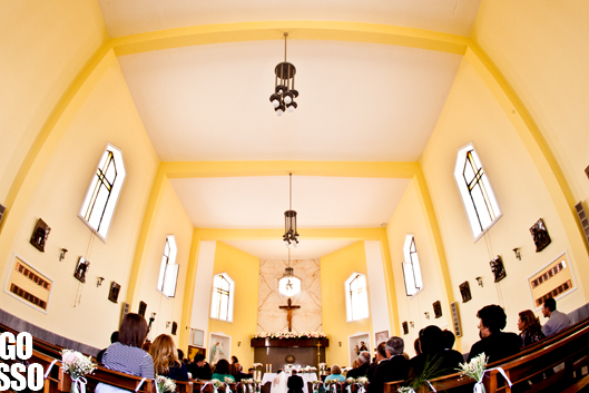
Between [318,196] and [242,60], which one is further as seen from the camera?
[318,196]

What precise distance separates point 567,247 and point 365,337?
33.6 feet

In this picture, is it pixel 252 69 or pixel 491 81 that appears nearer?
pixel 491 81

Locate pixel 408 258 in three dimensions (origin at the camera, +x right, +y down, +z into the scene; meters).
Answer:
(3.18, 1.75, 11.61)

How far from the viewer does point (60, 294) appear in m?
6.05

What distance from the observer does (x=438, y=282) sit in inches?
366

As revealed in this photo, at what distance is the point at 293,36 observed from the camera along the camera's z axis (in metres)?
6.29

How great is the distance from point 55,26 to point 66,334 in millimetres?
4313

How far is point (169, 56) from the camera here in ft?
22.6

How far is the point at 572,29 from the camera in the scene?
4.47 metres

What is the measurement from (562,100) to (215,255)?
1179cm

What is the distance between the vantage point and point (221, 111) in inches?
321

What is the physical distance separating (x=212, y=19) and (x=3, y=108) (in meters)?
3.11

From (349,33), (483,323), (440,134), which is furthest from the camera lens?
(440,134)

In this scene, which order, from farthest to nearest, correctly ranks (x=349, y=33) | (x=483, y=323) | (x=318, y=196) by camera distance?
(x=318, y=196) → (x=349, y=33) → (x=483, y=323)

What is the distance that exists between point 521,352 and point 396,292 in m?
9.68

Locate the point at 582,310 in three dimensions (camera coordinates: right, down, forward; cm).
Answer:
(323, 127, 467)

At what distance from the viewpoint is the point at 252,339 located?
1568cm

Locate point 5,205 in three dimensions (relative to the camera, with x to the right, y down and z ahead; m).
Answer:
(-3.39, 0.10, 4.79)

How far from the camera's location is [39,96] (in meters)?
5.09

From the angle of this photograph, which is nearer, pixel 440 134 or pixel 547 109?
pixel 547 109

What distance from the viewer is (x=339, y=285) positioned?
16197 mm

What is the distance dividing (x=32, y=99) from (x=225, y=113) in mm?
3710
